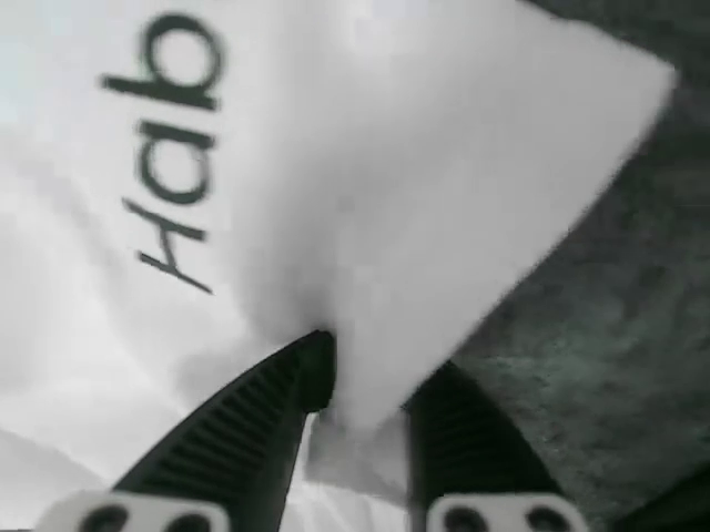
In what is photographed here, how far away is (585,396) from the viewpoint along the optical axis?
0.125m

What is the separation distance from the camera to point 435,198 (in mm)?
102

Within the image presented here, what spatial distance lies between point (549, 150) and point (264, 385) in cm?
7.4

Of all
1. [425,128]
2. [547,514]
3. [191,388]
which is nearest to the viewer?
[547,514]

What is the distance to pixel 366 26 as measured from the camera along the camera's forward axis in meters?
0.086

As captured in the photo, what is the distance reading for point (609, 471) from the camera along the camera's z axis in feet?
0.462

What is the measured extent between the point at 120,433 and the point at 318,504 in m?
0.064

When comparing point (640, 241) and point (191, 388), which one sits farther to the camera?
point (191, 388)

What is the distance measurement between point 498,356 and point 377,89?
0.068m

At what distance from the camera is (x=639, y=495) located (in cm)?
14.6

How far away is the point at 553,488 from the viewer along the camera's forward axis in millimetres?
81

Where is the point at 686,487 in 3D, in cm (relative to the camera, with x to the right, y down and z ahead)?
(9.2, 6.3, 14.3)

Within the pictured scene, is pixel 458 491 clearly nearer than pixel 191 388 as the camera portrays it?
Yes

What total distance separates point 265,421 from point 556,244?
0.224 ft

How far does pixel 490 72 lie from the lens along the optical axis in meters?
0.088

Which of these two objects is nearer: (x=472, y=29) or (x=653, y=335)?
(x=472, y=29)

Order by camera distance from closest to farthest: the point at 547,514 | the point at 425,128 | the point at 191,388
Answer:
the point at 547,514 < the point at 425,128 < the point at 191,388

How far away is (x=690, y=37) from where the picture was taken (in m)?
0.081

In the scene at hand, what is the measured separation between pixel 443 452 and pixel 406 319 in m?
0.035

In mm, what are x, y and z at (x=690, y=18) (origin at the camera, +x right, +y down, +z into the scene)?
(52, -40, 80)

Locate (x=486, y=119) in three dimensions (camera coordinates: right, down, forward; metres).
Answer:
(0.022, -0.027, 0.092)

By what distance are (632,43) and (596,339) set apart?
0.064m

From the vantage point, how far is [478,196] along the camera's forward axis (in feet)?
0.328
